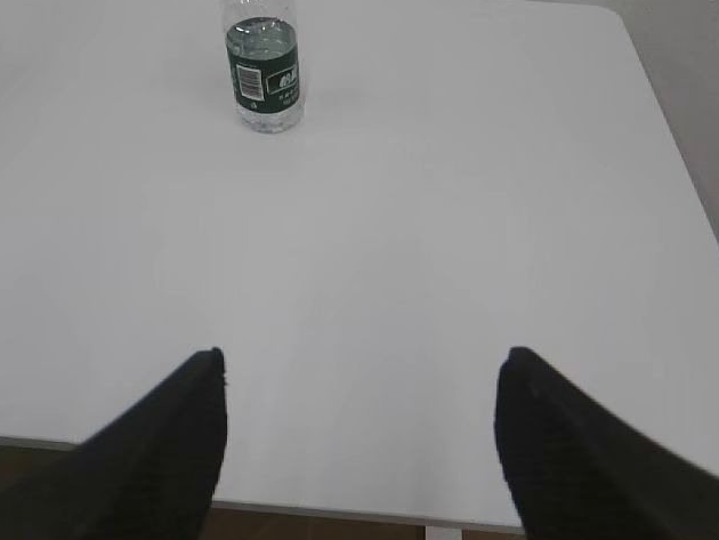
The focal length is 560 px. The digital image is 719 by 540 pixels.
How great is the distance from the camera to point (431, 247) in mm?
434

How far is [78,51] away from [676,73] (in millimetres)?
714

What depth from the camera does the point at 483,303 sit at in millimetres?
406

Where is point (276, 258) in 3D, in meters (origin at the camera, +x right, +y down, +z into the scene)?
(-0.062, -0.009, 0.420)

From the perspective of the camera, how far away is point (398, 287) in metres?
0.410

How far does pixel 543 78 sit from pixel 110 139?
1.394ft

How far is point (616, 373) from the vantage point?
0.378 metres

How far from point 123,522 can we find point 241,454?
10.64 inches

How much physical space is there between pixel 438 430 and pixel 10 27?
1.908 feet

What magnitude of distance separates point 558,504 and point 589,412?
16 millimetres

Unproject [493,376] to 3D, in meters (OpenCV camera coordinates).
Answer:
(0.088, 0.070, 0.372)

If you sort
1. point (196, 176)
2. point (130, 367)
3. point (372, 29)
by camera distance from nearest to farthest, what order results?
point (130, 367) → point (196, 176) → point (372, 29)

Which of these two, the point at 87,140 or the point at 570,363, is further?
the point at 87,140

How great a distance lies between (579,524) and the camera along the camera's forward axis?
0.289 ft

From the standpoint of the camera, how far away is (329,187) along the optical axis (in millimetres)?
466

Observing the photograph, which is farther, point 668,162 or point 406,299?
point 668,162

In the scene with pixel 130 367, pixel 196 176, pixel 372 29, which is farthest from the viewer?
pixel 372 29

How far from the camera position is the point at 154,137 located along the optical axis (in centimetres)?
49.2

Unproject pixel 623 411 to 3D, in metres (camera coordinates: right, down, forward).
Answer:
(0.168, 0.090, 0.362)

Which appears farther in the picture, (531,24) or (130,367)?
(531,24)

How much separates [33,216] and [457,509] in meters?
0.368

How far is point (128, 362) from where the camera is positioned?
1.198ft

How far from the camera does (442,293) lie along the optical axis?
0.408 metres
